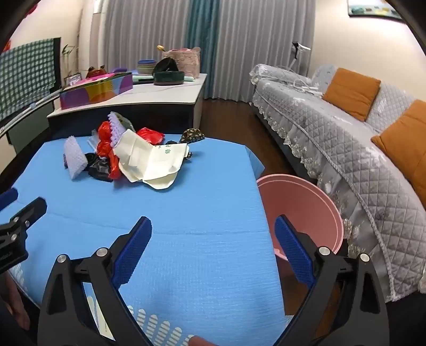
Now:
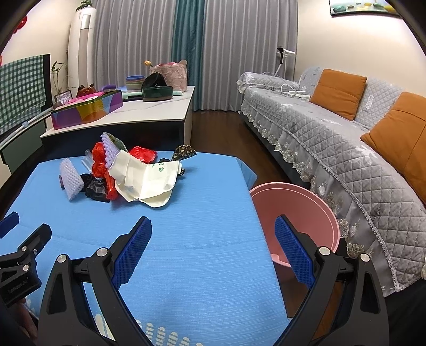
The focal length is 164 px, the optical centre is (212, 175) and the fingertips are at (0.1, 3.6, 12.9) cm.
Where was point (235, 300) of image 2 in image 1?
[232, 292]
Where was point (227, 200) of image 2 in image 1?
[234, 187]
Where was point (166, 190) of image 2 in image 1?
[171, 173]
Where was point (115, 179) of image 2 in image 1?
[119, 158]
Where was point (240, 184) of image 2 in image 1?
[247, 173]
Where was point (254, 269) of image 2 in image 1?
[255, 261]
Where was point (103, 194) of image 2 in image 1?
[106, 174]
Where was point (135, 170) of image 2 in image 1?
[140, 150]
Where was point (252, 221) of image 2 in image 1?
[256, 212]
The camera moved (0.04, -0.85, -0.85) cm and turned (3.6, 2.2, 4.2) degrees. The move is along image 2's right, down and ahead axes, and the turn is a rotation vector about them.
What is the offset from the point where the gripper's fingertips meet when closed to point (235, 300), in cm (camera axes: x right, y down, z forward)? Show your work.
Same point in image 1: (232, 292)
Lens distortion: too large to triangulate
Depth by eye ≈ 15.5 cm
Right of the camera ≈ 2.8 cm
Down from the camera ≈ 15.3 cm
From the fingertips = (right, down, depth) − fingertips = (2.8, 15.3, 15.5) − (0.1, 3.6, 12.9) = (2.7, 11.7, 2.6) cm
Would closing now pinch that exact spot? no
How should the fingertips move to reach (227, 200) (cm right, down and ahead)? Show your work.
Same point in image 1: (234, 187)
Lens distortion: small
With the camera's turn undone = (234, 187) rotated by (-3.6, -2.2, -4.2) degrees = (229, 196)
Shift in y = 196 − 200 = -4 px, too small to triangulate
Depth by eye ≈ 30.3 cm
Right of the camera ≈ 2.8 cm
Down from the camera ≈ 4.8 cm
From the fingertips = (right, down, depth) − fingertips = (2.8, 4.8, 30.3) − (0.1, 3.6, 12.9) = (2.7, 1.2, 17.4) cm
Would closing now pinch that exact spot? no
